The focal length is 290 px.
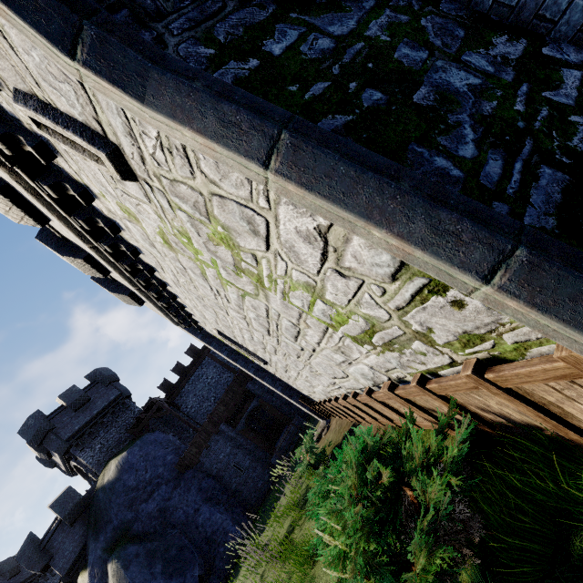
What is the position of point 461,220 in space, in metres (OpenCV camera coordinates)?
(0.85, -0.35, 1.46)

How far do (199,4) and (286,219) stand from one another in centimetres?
183

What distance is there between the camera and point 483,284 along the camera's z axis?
150 cm

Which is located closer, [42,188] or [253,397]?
[42,188]

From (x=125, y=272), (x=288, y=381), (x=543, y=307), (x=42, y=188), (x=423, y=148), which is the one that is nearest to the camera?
(x=543, y=307)

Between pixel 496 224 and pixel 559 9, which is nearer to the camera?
pixel 496 224

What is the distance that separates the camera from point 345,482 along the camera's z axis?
372 centimetres

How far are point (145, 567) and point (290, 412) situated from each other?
10.7 meters

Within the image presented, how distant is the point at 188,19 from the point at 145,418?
26.0 metres

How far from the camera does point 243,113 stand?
1659 mm

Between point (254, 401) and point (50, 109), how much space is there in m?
19.8

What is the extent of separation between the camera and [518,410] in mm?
2646

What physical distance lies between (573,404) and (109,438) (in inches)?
1114

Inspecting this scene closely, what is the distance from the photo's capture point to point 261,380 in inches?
524

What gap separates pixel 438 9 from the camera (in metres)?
2.65

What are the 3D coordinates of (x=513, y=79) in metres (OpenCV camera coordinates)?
(1.75, -1.67, 2.30)

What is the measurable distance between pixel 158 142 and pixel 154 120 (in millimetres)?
702

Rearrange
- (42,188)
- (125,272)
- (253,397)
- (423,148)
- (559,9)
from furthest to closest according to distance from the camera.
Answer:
(253,397) > (125,272) > (42,188) > (559,9) > (423,148)

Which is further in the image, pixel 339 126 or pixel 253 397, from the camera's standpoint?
pixel 253 397

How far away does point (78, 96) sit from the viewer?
8.73ft

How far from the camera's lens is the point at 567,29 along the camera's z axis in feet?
8.17

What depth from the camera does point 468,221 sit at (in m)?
1.45

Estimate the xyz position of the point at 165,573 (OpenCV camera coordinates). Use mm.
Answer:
(-6286, 14047, 14523)
